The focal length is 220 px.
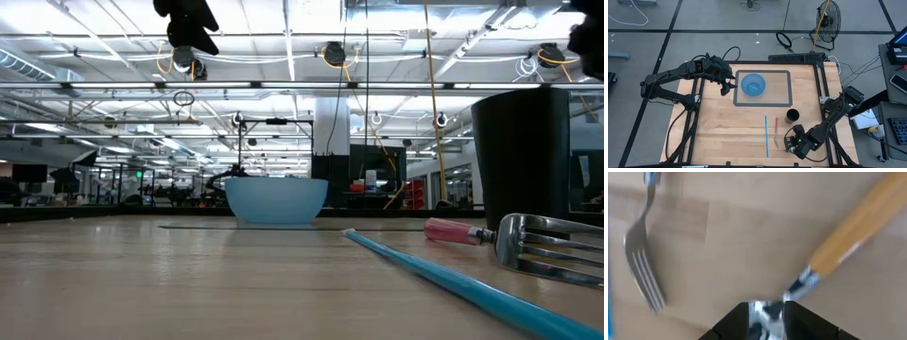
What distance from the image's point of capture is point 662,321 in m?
0.18

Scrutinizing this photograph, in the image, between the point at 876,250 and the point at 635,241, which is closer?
the point at 876,250

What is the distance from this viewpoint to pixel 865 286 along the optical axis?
0.428 feet

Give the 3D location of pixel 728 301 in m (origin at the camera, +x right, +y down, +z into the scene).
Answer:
(-0.021, 0.033, 0.156)

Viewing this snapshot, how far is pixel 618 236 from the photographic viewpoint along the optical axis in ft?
0.55

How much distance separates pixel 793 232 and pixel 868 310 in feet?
0.21

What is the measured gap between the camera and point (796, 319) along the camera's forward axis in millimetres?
86

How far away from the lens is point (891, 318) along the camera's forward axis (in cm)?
13.1

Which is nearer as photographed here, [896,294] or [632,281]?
[896,294]

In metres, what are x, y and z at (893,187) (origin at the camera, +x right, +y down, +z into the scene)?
(0.067, -0.034, 0.115)

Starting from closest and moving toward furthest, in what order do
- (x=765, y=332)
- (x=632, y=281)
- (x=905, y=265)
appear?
1. (x=905, y=265)
2. (x=765, y=332)
3. (x=632, y=281)

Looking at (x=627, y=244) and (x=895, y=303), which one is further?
(x=627, y=244)

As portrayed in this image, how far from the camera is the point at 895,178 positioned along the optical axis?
114 mm

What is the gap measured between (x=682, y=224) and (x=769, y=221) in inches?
2.41

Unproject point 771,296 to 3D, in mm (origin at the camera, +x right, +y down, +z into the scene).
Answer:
(9, 28, 147)

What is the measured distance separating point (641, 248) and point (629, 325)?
0.263ft

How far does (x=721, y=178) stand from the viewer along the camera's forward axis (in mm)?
139

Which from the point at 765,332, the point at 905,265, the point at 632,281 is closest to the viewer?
the point at 905,265

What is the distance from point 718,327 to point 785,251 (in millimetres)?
77

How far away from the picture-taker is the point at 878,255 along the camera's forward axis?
12.6cm

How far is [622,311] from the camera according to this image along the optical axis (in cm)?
18.6

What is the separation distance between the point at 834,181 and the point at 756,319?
0.10 m

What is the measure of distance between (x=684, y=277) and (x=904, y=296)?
14.2cm
